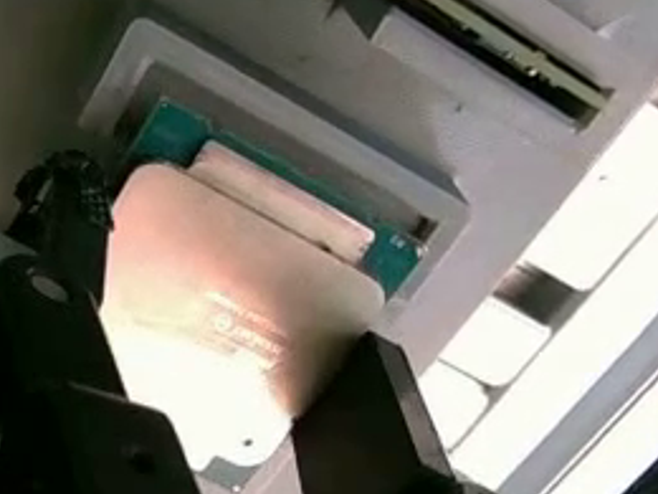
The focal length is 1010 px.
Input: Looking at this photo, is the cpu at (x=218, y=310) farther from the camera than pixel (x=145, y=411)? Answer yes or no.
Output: Yes
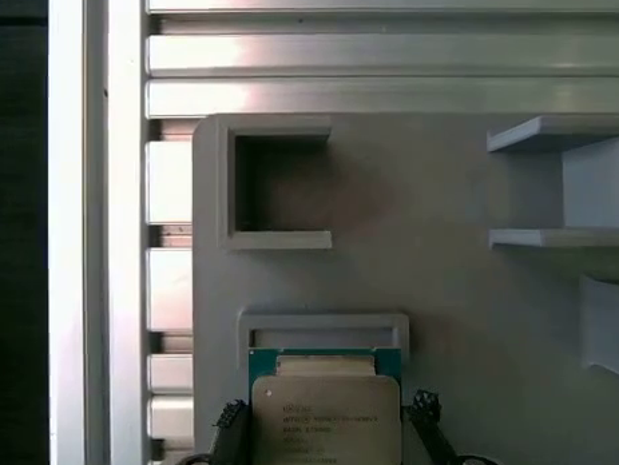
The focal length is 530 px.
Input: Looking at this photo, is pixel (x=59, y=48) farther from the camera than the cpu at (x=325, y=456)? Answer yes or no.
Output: Yes
